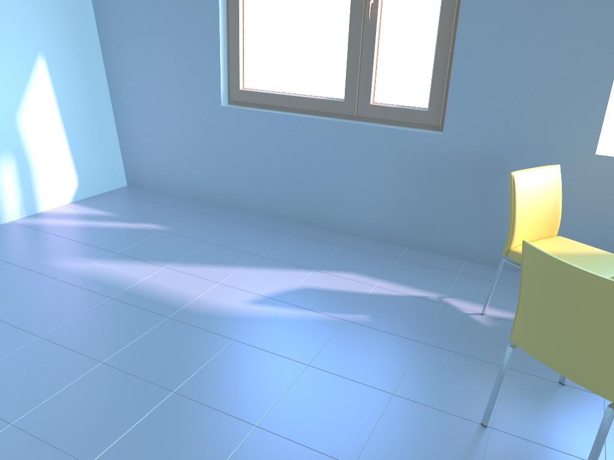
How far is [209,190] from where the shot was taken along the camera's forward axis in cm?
381

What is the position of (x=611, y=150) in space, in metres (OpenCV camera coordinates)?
(1.55, -0.41, 2.71)

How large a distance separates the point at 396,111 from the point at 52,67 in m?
2.27

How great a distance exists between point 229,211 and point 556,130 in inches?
83.0

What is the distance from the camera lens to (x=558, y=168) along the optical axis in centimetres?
244

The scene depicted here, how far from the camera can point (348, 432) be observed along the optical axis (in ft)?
5.84

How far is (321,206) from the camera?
3.43 meters

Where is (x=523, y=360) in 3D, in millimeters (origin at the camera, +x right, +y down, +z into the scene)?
(896, 541, 2205)

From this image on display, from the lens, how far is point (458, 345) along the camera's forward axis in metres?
2.29

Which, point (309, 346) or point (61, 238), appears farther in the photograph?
point (61, 238)

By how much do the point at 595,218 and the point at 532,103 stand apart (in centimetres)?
67

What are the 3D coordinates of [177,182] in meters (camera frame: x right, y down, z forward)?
(-0.96, -0.35, 3.92)

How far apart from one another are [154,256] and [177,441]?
4.75 feet

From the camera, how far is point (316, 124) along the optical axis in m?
3.26

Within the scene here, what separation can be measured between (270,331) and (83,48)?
8.55 feet

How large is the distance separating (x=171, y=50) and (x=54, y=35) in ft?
2.51

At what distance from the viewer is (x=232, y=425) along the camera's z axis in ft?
5.87

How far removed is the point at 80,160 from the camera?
3756 millimetres

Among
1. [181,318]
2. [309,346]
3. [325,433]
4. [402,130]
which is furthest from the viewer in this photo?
[402,130]

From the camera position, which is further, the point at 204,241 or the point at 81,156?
the point at 81,156

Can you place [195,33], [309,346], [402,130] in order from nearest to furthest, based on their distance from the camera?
[309,346] < [402,130] < [195,33]

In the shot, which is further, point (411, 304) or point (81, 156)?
point (81, 156)

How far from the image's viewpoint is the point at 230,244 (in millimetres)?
3183
